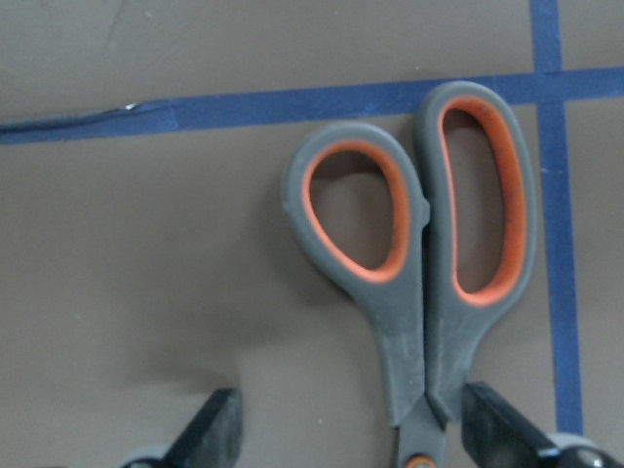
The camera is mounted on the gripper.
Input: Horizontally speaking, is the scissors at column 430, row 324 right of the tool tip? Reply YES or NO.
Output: YES
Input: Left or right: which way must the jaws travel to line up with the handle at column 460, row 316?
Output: right
